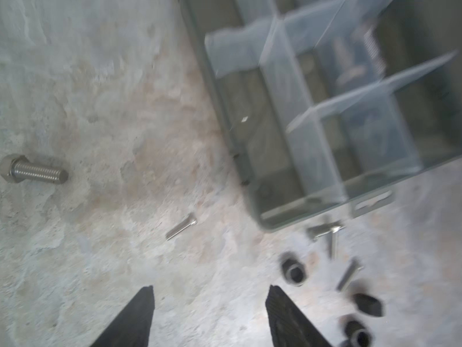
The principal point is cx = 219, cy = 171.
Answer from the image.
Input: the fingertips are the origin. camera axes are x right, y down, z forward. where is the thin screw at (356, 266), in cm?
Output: (15.2, 3.1, 10.9)
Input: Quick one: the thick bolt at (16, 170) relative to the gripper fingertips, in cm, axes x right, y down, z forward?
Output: (-19.0, -6.3, 9.6)
